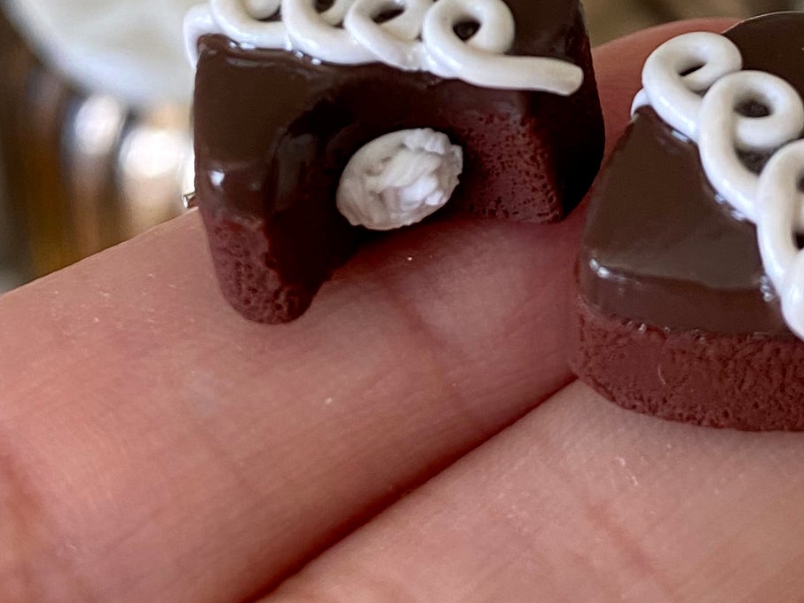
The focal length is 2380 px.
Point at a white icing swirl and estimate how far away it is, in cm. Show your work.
Position in the image: (376, 25)
Opposite edges: (195, 8), (581, 69)
Apparent size = sqrt((581 - 195)^2 + (69 - 8)^2) = 391 px
Real size ≈ 1.5 cm
Distance = focal length * real size / apparent size = 2380 * 1.5 / 391 = 9.1 cm
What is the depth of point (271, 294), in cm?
9.1
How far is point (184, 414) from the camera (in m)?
0.09
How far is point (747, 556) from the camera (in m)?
0.09
